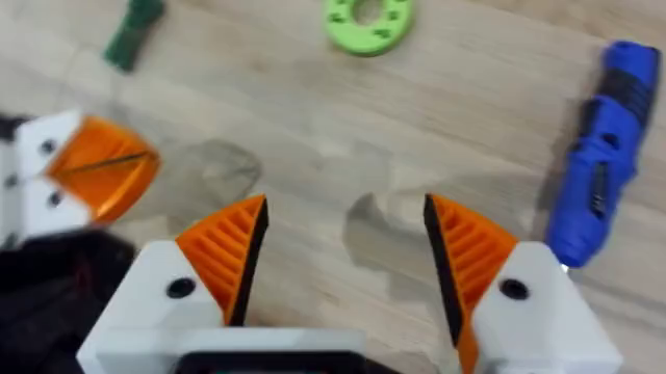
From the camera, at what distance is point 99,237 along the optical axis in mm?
472

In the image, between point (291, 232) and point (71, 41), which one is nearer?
point (291, 232)

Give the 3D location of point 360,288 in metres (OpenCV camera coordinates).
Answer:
(0.025, 0.115, 0.410)

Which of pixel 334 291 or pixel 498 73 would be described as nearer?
pixel 498 73

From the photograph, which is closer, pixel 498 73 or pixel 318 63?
pixel 498 73

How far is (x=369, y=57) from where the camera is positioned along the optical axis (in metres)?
0.404

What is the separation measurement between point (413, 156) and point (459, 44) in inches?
4.81

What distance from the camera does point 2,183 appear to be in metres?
0.267

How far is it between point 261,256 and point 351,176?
13.8 centimetres

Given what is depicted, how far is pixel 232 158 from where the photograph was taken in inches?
17.29

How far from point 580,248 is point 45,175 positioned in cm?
42.8

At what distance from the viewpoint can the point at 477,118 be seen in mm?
383

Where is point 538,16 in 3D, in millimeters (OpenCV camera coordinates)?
(196, -162, 370)

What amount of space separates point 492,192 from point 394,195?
97 millimetres

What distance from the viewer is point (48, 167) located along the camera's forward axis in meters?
0.272

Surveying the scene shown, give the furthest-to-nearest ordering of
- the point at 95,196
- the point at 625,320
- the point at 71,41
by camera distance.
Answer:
the point at 71,41
the point at 625,320
the point at 95,196

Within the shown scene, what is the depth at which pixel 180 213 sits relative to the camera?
45.4 cm

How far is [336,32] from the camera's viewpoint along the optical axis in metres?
0.391

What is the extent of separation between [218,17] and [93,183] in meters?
0.259

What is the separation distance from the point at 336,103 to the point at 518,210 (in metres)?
0.216

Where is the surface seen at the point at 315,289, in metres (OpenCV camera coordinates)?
(-0.024, 0.120, 0.421)

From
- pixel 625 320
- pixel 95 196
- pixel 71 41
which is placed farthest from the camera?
pixel 71 41

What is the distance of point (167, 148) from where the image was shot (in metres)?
0.457
